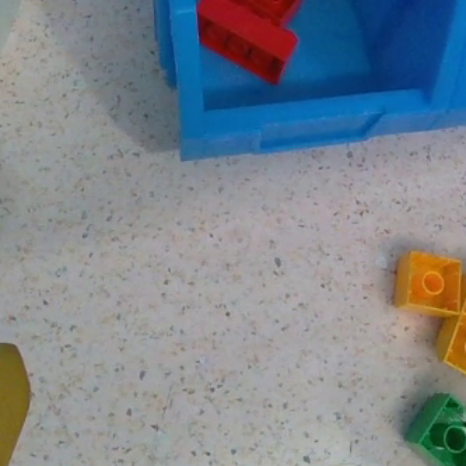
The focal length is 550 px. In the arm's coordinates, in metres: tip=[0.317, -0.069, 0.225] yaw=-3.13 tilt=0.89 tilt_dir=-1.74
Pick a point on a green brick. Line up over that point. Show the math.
Green brick: pixel (463, 449)
Going straight down, the gripper lands at: (208, 394)
Offset right in the image ≈ 0.133 m
Offset up in the image ≈ -0.027 m
Image right, in the arm's axes = (cos(yaw), sin(yaw)) = (cos(-3.13), sin(-3.13)) = (-1.000, -0.012)
Image up, in the arm's axes = (-sin(yaw), cos(yaw)) = (0.012, -1.000)
Move = offset right × image right + offset up × image up = 0.133 × (-1.000, -0.012) + (-0.027) × (0.012, -1.000) = (-0.133, 0.025) m
Goal = tip + move = (0.317, -0.069) + (-0.133, 0.025) = (0.184, -0.044) m
Distance to move = √((-0.133)² + 0.025²) = 0.135 m
Lined up already (within 0.02 m)? 0.135 ≥ 0.02, so no
